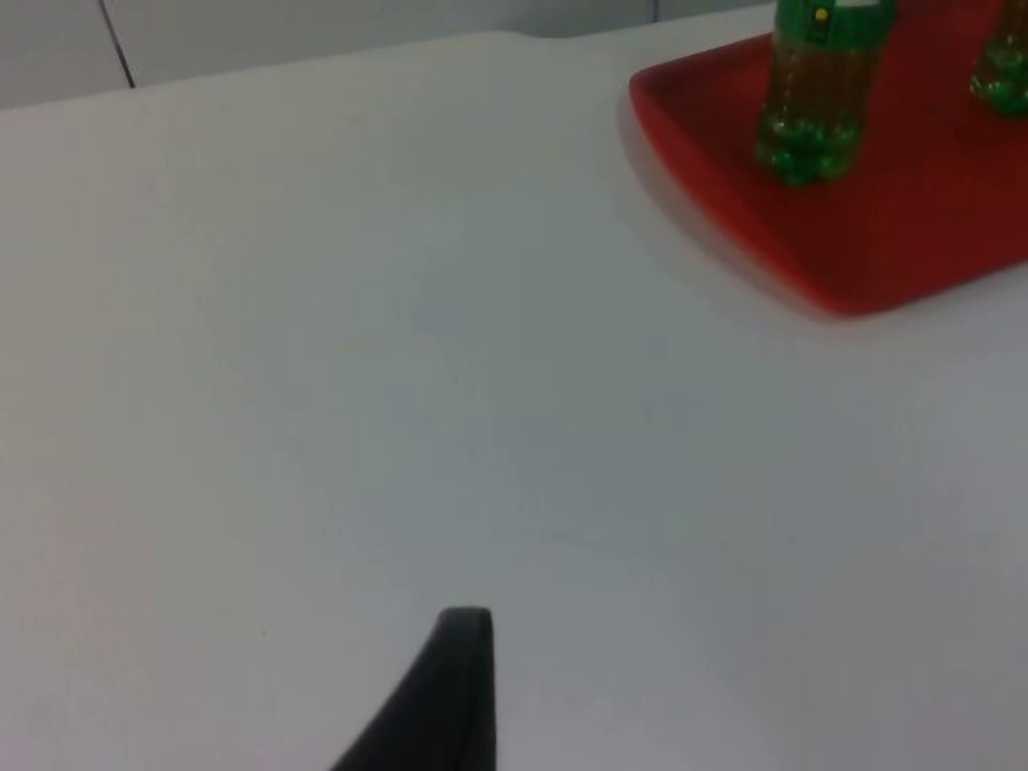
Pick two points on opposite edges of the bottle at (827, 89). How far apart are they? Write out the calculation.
Real span ≈ 5.5 cm
Edges: (770, 80), (867, 96)
Span in the image = √((867 - 770)² + (96 - 80)²) = 98 px
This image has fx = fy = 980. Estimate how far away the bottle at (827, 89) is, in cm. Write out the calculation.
Depth = focal length · real span / span in the image = 980 · 5.5 / 98 = 55.0 cm
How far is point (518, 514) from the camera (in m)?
0.47
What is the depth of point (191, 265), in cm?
58.5
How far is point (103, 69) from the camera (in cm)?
69.2
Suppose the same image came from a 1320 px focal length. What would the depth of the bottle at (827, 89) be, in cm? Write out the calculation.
Depth = focal length · real span / span in the image = 1320 · 5.5 / 98 = 74.1 cm
